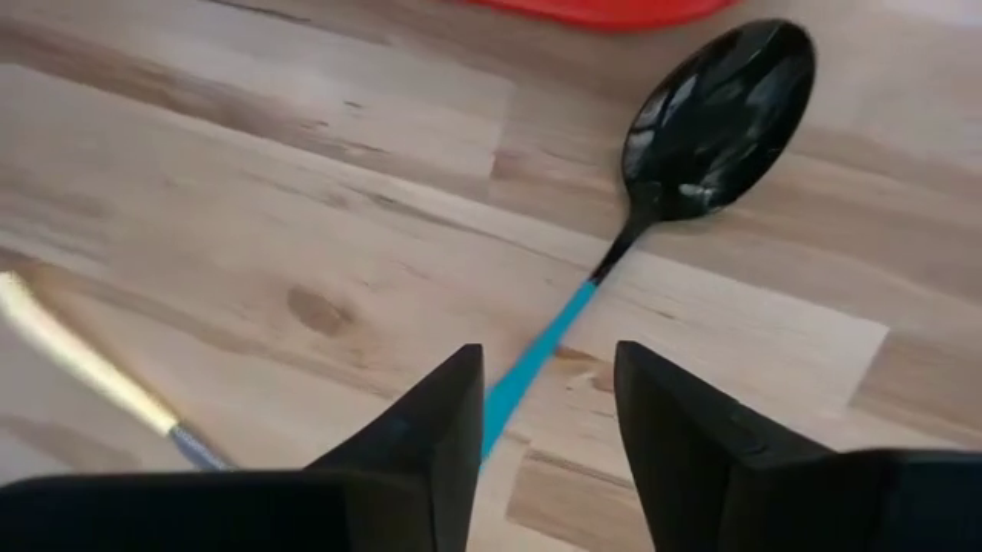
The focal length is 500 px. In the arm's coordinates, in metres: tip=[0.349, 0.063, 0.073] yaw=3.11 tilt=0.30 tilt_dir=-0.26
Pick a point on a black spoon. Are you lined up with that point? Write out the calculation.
Black spoon: at (714, 124)
Where the gripper would land: (590, 271)
Gap right in the image: about 0.034 m
Gap up in the image: about 0.051 m
Image right, in the arm's axes = (cos(yaw), sin(yaw)) = (cos(3.11), sin(3.11)) = (-1.000, 0.032)
Image up, in the arm's axes = (-sin(yaw), cos(yaw)) = (-0.032, -1.000)
Move = gap right * image right + gap up * image up = 0.034 * (-1.000, 0.032) + 0.051 * (-0.032, -1.000) = (-0.036, -0.050) m
New position = tip + move = (0.349, 0.063) + (-0.036, -0.050) = (0.313, 0.013) m
Length of the move = sqrt((-0.036)^2 + (-0.050)^2) = 0.062 m
Lined up (within 0.02 m)? 0.062 >= 0.02, so no
